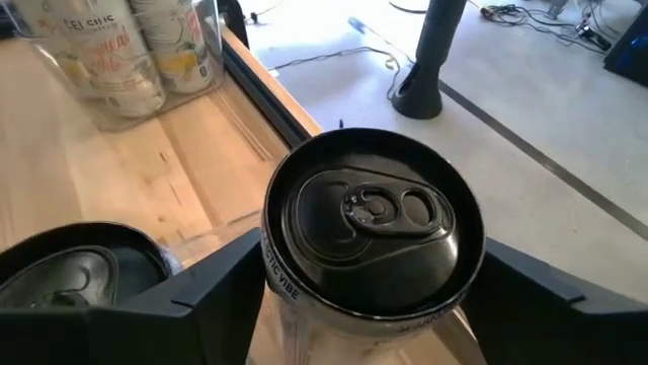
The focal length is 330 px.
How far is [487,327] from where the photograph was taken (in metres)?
0.08

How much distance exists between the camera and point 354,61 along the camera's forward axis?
1968mm

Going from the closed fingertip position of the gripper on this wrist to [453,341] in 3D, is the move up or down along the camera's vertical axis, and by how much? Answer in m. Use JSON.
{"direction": "down", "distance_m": 0.089}

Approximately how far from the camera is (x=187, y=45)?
330 millimetres

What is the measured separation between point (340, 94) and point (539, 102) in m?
1.10

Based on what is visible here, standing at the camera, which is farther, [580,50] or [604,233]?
[580,50]

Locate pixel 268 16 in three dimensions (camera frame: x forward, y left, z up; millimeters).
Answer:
(2268, 423, 1146)

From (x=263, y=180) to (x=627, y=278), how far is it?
1489 millimetres

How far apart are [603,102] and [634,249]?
975 millimetres

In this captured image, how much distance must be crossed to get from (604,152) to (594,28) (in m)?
1.21

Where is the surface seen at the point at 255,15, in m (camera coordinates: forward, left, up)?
(2.254, 0.512, 1.146)

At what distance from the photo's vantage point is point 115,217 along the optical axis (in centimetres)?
27.4

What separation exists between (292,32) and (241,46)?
1891 mm

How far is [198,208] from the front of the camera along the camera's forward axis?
0.28 meters

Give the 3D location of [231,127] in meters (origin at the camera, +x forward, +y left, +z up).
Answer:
(0.345, 0.104, 0.058)

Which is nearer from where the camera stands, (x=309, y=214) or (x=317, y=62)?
(x=309, y=214)

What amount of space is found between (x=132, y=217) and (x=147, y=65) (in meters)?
0.15

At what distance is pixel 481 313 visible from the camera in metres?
0.08

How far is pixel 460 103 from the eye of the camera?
69.63 inches

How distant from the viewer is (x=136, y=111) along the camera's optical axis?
1.093ft

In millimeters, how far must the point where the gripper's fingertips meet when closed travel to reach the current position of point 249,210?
192

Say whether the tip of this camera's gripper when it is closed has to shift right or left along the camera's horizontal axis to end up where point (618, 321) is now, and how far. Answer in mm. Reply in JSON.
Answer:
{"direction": "right", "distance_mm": 33}

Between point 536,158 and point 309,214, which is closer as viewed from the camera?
point 309,214

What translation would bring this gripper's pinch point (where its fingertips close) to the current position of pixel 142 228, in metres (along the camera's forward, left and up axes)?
(0.160, 0.165, -0.020)

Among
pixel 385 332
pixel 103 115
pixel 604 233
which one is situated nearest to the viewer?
pixel 385 332

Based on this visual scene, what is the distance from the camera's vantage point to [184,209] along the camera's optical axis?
11.08 inches

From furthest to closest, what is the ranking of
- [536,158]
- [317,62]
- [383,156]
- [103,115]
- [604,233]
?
[317,62] → [536,158] → [604,233] → [103,115] → [383,156]
